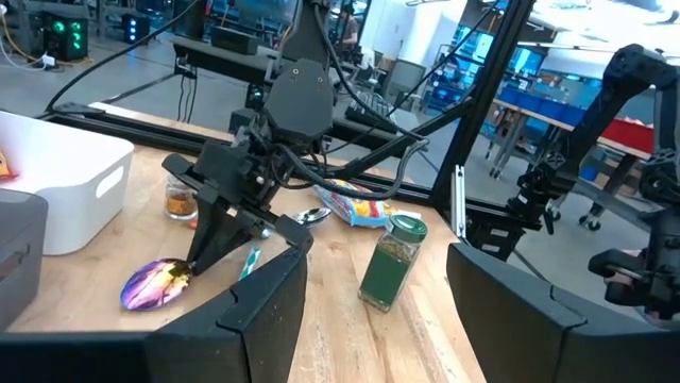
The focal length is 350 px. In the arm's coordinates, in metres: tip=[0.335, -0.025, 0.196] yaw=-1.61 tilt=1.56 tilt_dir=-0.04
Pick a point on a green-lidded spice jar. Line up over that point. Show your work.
Green-lidded spice jar: at (389, 261)
Where the gripper would land: below the image
Error right in the image ≈ 0.076 m
Error up in the image ≈ 0.231 m
Image right, in the arm's axes = (cos(yaw), sin(yaw)) = (cos(-1.61), sin(-1.61)) = (-0.039, -0.999)
Image up, in the arm's axes = (-sin(yaw), cos(yaw)) = (0.999, -0.039)
Move = error right · image right + error up · image up = 0.076 · (-0.039, -0.999) + 0.231 · (0.999, -0.039) = (0.228, -0.085) m
Target = tip + move = (0.335, -0.025) + (0.228, -0.085) = (0.563, -0.110) m
Distance to move = √(0.228² + (-0.085)²) = 0.243 m
Lined up before the move (within 0.02 m)? 0.243 ≥ 0.02, so no
